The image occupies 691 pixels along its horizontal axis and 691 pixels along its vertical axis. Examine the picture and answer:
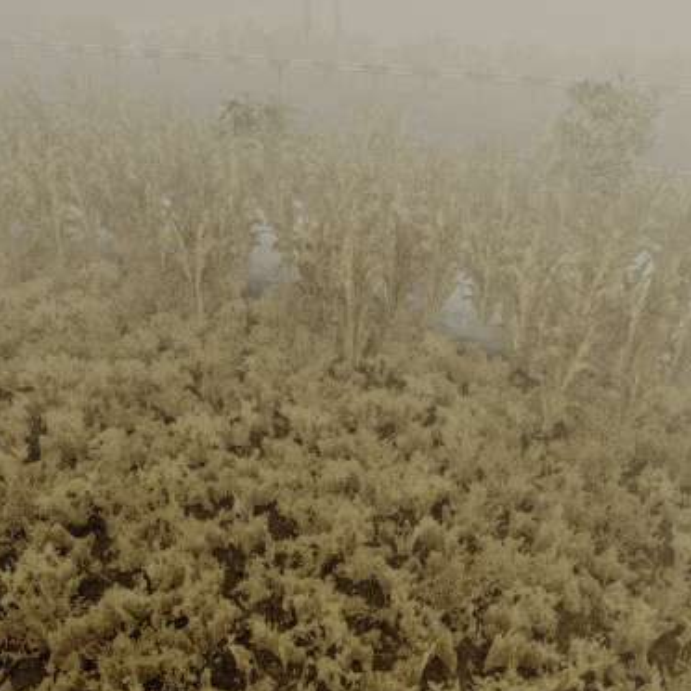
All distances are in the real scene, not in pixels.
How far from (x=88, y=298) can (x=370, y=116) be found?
7766 millimetres

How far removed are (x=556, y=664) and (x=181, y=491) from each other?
385 cm

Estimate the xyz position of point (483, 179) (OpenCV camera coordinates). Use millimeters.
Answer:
(3018, -3617, 13871)

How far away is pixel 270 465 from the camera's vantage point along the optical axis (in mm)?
6291

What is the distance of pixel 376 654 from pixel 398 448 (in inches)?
105

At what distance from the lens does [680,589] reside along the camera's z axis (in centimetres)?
518

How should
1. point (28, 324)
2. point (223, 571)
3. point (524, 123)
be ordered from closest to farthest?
point (223, 571)
point (28, 324)
point (524, 123)

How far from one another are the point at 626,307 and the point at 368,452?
4.01 m

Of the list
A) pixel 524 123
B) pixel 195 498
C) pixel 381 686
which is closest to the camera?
pixel 381 686

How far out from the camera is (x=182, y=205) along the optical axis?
40.0ft

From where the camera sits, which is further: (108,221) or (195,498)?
(108,221)

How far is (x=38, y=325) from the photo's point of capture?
8.28 m

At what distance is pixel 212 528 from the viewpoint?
561cm

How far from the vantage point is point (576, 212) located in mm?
11539

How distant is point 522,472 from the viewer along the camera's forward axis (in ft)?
20.9

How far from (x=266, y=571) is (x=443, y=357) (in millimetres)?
4417

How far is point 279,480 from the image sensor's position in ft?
19.8

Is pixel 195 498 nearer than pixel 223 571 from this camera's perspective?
No

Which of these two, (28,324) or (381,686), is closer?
(381,686)

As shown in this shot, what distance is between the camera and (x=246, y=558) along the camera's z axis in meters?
5.64

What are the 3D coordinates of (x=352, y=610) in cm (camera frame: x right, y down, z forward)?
(5, 239, 515)

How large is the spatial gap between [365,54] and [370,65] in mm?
1477
